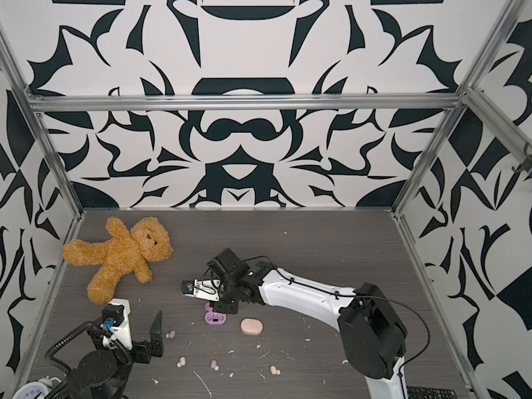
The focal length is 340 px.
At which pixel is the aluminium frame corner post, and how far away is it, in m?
(422, 170), 1.128 m
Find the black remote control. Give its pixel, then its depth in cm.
(426, 396), 82.1 cm
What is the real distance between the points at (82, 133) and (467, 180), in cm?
113.0
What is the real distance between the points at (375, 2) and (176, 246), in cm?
82.9
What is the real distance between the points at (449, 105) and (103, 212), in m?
1.157
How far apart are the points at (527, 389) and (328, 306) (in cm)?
59.2
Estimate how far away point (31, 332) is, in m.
0.985
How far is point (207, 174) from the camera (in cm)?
117.8
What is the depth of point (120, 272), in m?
1.012
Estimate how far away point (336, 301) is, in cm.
55.3
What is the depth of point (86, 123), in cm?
101.4
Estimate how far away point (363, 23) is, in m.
0.820
